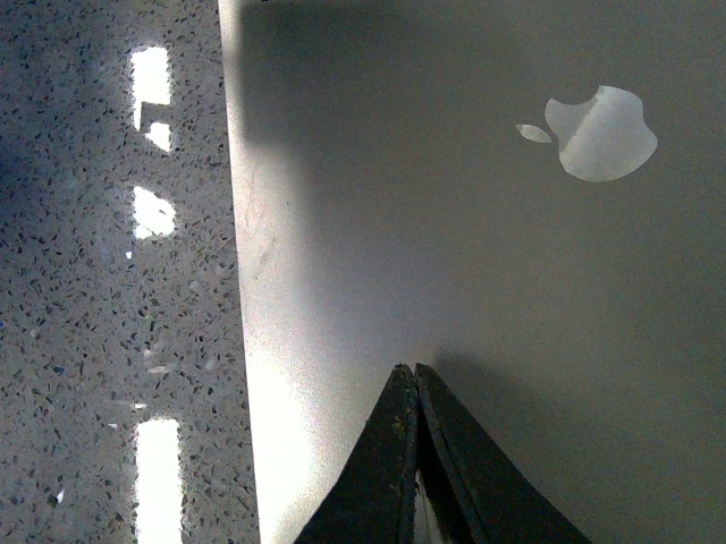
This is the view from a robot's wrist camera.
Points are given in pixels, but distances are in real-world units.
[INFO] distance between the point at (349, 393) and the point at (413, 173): 0.062 m
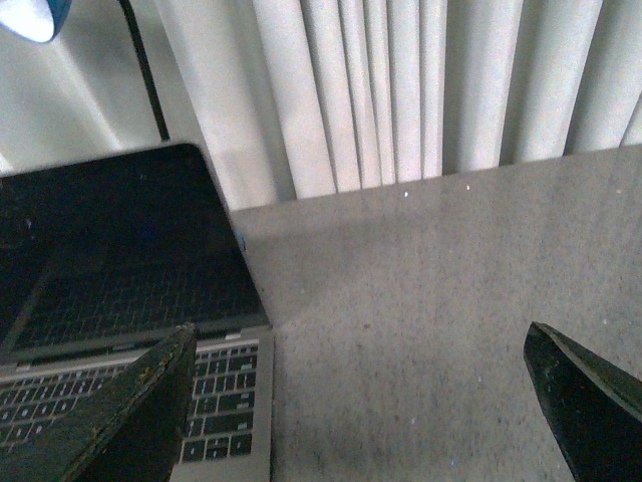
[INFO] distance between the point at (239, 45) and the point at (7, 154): 0.331 m
